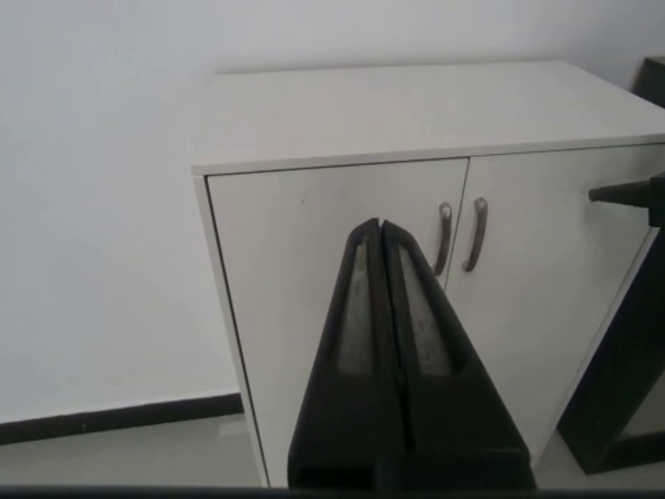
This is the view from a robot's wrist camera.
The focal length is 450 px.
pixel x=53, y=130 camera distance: 23.1 inches.
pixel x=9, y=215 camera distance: 25.3 inches.
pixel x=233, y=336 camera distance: 17.9 inches.
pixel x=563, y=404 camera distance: 26.6 inches.
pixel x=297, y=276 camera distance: 17.0 inches.
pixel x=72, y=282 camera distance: 28.4 inches.
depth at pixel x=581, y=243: 18.9 inches.
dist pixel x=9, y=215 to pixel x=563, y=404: 33.5 inches.
